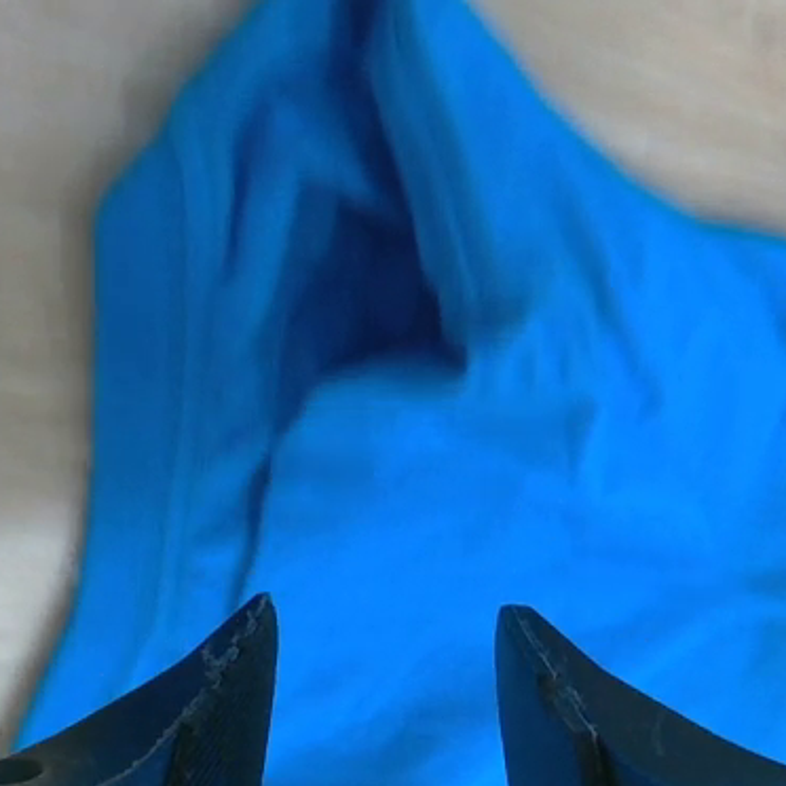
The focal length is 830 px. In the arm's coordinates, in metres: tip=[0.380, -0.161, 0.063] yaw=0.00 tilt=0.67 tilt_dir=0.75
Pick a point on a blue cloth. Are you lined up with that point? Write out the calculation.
Blue cloth: pixel (429, 375)
Going straight down, the gripper lands at: (299, 526)
Gap right in the image ≈ 0.027 m
Gap up in the image ≈ 0.032 m
Image right, in the arm's axes = (cos(yaw), sin(yaw)) = (cos(0.00), sin(0.00)) = (1.000, 0.000)
Image up, in the arm's axes = (-sin(yaw), cos(yaw)) = (0.000, 1.000)
Move = gap right × image right + gap up × image up = 0.027 × (1.000, 0.000) + 0.032 × (0.000, 1.000) = (0.027, 0.032) m
Target = tip + move = (0.380, -0.161) + (0.027, 0.032) = (0.407, -0.129) m
Length of the move = √(0.027² + 0.032²) = 0.042 m
Lined up (within 0.02 m)? 0.042 ≥ 0.02, so no
